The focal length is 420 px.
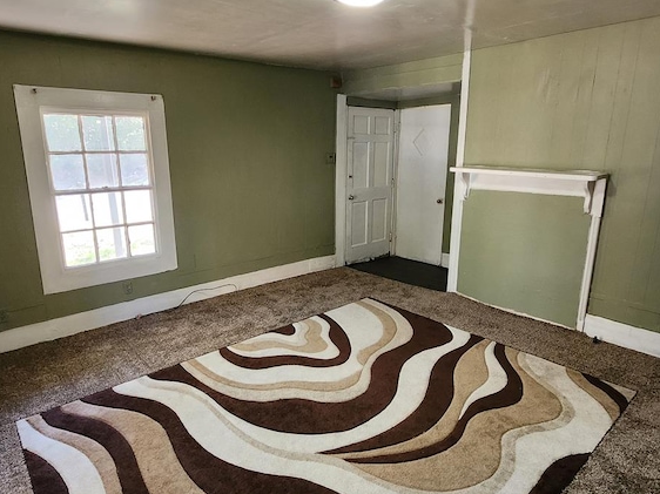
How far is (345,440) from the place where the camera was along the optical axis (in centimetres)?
224

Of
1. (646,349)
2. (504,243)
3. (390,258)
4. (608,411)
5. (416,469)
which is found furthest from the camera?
(390,258)

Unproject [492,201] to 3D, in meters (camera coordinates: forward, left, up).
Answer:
(3.91, -1.52, 0.43)

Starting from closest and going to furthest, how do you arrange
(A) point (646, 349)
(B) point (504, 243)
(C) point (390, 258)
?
(A) point (646, 349), (B) point (504, 243), (C) point (390, 258)

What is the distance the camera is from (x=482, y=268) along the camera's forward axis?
4086 millimetres

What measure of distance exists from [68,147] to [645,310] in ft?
15.2

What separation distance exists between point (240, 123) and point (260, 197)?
31.7 inches

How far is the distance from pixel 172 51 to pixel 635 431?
4.38m

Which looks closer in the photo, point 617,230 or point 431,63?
point 617,230

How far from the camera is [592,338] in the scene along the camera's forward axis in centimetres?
339

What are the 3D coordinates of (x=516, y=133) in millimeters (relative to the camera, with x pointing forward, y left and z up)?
(3659, -1631, 1001)

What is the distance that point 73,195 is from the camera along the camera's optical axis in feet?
11.1

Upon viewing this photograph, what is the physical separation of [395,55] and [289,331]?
9.06 feet

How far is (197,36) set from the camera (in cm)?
318

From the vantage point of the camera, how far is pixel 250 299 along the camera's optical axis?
14.1 ft

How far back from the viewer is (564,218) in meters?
3.45

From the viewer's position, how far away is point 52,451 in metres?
2.16

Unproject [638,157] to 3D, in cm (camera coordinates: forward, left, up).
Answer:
(304, -224, 65)

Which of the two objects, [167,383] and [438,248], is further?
[438,248]

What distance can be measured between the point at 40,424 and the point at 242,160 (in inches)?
113

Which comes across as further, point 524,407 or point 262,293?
point 262,293

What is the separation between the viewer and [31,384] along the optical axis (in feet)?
9.09

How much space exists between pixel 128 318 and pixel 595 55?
442 centimetres
